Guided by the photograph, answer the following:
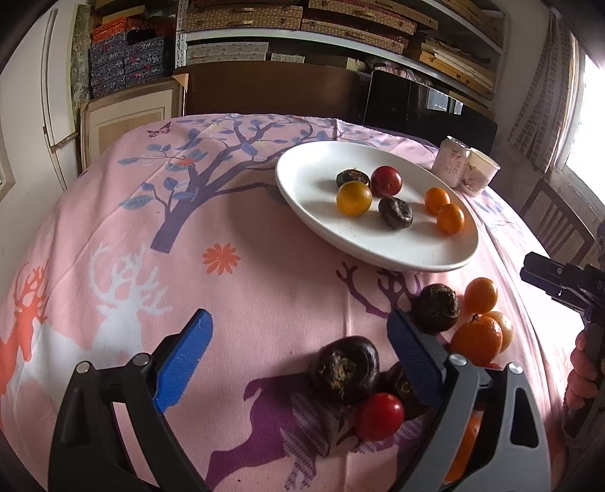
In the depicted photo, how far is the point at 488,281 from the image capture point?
0.165 m

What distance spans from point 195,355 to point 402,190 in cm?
32.1

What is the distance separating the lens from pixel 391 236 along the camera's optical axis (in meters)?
0.228

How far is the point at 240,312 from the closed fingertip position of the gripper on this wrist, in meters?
0.051

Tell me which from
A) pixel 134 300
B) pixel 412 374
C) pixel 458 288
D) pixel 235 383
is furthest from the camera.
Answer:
pixel 458 288

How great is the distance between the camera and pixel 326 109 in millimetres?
976

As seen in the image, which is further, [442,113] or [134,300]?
[442,113]

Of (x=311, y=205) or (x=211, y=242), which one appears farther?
(x=311, y=205)

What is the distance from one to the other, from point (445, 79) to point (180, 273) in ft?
5.051

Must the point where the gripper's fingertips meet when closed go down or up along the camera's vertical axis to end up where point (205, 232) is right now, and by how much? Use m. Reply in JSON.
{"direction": "up", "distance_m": 0.050}

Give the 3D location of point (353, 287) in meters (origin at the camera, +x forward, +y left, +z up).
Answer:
(0.185, -0.045, -0.031)

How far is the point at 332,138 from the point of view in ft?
1.373

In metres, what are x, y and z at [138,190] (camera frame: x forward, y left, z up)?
(0.235, 0.202, 0.074)

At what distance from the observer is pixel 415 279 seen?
0.199m

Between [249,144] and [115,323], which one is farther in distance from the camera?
[249,144]

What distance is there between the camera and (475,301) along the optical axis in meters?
0.166

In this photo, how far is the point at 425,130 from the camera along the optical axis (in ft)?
3.253

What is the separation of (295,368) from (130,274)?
153 mm

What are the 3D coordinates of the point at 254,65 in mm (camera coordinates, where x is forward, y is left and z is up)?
(804, 203, 834)

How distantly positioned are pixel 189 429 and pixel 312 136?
460 mm

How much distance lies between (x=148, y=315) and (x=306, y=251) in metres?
0.143

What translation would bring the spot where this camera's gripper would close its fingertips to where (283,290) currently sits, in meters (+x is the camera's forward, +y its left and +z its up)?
(0.045, 0.012, 0.004)

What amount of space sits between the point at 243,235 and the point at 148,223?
10.4cm

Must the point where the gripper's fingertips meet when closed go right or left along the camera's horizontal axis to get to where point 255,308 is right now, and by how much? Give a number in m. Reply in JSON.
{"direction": "left", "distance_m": 0.031}

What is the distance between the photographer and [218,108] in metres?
0.906

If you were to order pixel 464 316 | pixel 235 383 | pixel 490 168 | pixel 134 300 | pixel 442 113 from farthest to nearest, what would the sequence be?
pixel 442 113 → pixel 490 168 → pixel 464 316 → pixel 134 300 → pixel 235 383

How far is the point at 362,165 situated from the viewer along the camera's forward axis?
0.331 m
